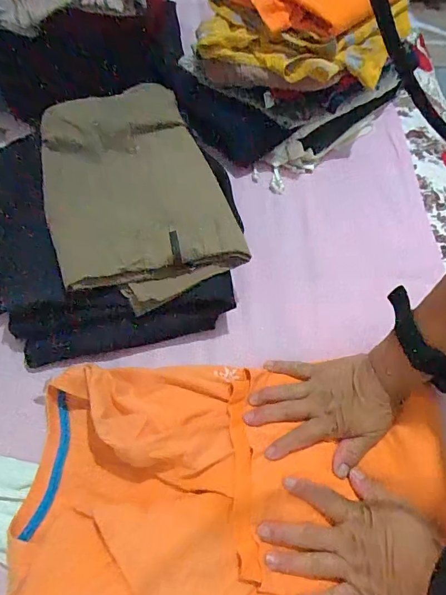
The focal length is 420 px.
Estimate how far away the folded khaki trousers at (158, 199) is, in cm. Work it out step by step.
Endpoints: (73, 100), (168, 302)
Actual span ≈ 26.4 cm
Apparent span = √((168 - 73)² + (302 - 100)²) = 223 px
Distance = focal length × actual span / apparent span = 420 × 26.4 / 223 = 49.7 cm
